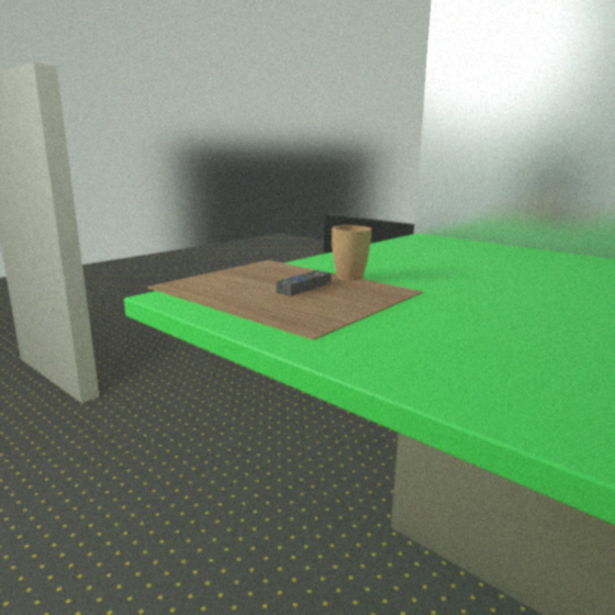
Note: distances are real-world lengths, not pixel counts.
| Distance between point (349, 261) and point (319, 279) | 6 centimetres |
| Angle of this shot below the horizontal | 18 degrees |
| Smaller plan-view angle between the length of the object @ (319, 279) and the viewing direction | 39 degrees |
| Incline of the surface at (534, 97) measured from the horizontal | 90 degrees |
